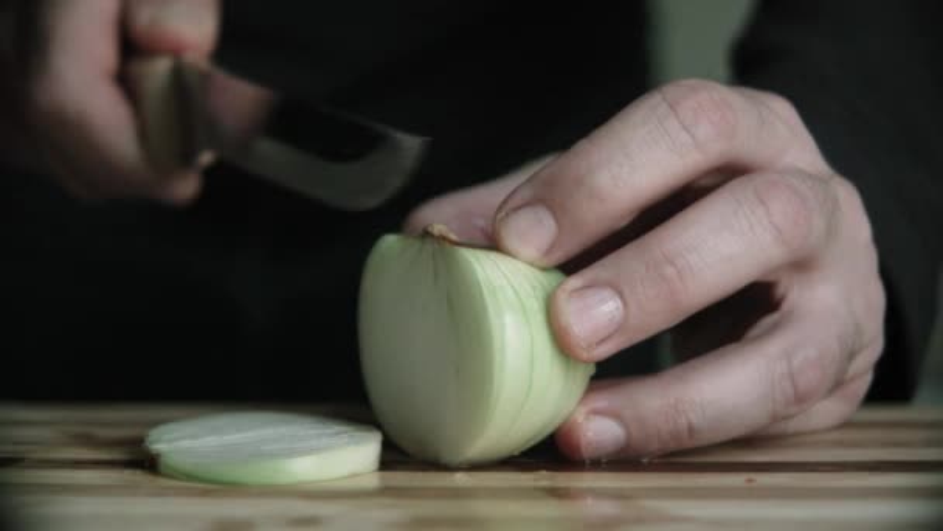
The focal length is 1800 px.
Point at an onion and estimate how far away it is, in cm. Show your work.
Location: (461, 350)
Endpoints: (383, 238), (529, 446)
Span in the image = sqrt((529 - 383)**2 + (446 - 238)**2) = 254 px
Real span ~ 7.1 cm
Distance from the camera = focal length * real span / span in the image = 1800 * 7.1 / 254 = 50.3 cm
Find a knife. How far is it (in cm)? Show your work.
Location: (267, 134)
Endpoints: (131, 93), (413, 174)
Span in the image = sqrt((413 - 131)**2 + (174 - 93)**2) = 293 px
Real span ~ 10.4 cm
Distance from the camera = focal length * real span / span in the image = 1800 * 10.4 / 293 = 63.9 cm
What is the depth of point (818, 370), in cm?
54.9
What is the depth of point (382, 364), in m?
0.521
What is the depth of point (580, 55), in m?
0.785
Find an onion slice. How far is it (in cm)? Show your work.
Location: (262, 449)
Endpoints: (145, 446), (380, 446)
Span in the image = 380 - 145 = 235 px
Real span ~ 6.6 cm
Distance from the camera = focal length * real span / span in the image = 1800 * 6.6 / 235 = 50.6 cm
